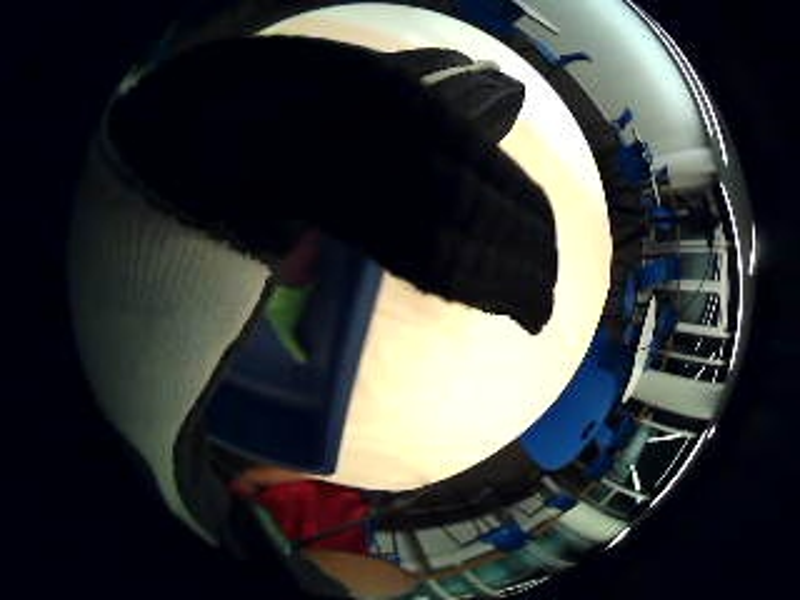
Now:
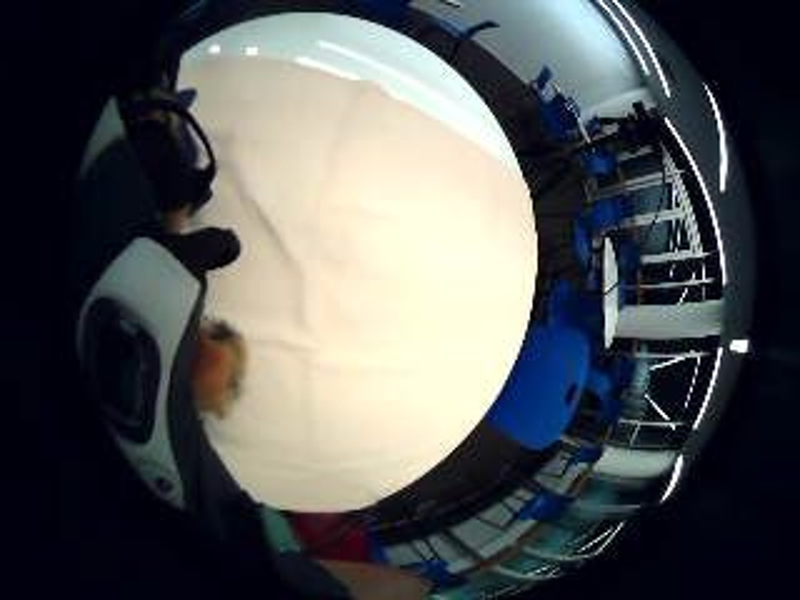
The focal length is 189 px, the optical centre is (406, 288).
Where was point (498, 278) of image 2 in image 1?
[578, 318]
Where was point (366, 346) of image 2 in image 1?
[499, 348]
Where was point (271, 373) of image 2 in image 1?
[428, 356]
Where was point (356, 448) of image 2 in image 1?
[453, 429]
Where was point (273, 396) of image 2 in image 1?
[421, 375]
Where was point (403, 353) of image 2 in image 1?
[515, 359]
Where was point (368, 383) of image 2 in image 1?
[488, 377]
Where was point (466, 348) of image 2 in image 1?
[546, 366]
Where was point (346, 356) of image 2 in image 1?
[485, 353]
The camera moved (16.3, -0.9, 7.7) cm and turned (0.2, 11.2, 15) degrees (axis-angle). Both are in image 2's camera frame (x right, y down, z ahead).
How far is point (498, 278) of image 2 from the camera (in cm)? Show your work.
Match in image 1: (578, 318)
Lens distortion: too large to triangulate
Depth ~ 33.9 cm
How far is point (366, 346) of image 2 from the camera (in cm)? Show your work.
Match in image 1: (499, 348)
Lens distortion: too large to triangulate
Depth ~ 22.5 cm
